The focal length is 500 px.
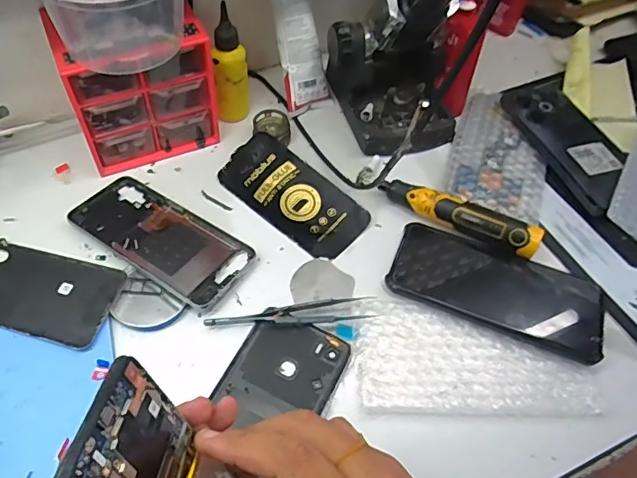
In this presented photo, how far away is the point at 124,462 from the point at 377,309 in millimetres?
246

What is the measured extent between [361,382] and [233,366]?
95 mm

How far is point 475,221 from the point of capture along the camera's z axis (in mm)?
445

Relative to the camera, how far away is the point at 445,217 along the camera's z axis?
0.456 metres

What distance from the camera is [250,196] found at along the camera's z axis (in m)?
0.471

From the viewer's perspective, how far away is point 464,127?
539 millimetres

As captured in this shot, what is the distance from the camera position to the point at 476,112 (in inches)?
21.96

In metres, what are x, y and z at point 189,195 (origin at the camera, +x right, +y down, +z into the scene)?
(-0.123, -0.041, 0.468)

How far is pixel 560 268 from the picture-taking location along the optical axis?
1.475ft

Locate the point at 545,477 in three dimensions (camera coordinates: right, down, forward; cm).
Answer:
(15.3, 16.2, 35.4)

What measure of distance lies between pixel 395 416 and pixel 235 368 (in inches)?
4.75

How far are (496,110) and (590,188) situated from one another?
0.129 m

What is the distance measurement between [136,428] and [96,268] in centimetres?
22.5

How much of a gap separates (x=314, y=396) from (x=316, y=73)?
33.2 centimetres

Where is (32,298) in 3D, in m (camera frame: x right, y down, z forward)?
(-0.229, 0.047, 0.384)

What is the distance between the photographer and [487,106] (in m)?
0.563

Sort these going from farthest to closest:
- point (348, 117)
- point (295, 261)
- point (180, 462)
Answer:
point (348, 117) > point (295, 261) > point (180, 462)

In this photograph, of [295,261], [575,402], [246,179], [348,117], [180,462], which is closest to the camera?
[180,462]

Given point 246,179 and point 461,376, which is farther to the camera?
point 246,179

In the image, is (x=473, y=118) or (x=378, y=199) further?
(x=473, y=118)

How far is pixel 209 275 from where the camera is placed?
41.0 cm

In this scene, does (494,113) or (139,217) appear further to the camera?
(494,113)

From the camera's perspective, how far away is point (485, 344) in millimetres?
400
